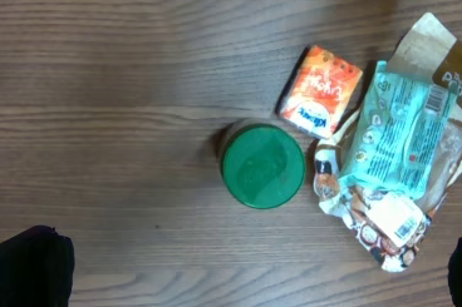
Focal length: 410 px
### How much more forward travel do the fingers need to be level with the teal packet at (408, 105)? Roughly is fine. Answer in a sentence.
Counting only the direction the gripper points, the teal packet at (408, 105) is ahead of the jaw tips by 265 mm.

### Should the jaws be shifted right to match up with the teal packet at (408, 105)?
Yes.

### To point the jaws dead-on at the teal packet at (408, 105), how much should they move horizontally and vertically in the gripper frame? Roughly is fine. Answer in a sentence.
To center the teal packet at (408, 105) on the tool axis, the gripper moves 138 mm right and 89 mm down.

